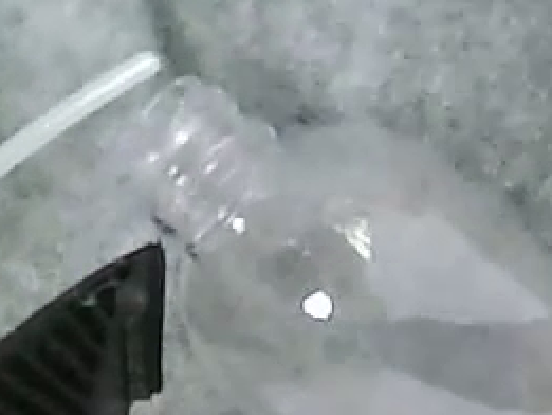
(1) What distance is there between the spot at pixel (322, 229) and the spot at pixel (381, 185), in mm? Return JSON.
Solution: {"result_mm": 15}
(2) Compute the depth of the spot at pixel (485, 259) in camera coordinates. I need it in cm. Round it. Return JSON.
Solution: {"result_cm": 16}
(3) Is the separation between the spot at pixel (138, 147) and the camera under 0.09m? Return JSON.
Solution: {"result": false}
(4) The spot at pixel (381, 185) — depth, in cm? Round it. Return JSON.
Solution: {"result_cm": 15}
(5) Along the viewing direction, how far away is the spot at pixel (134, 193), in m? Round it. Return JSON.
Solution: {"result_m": 0.15}
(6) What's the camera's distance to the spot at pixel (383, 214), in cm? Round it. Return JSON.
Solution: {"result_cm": 15}
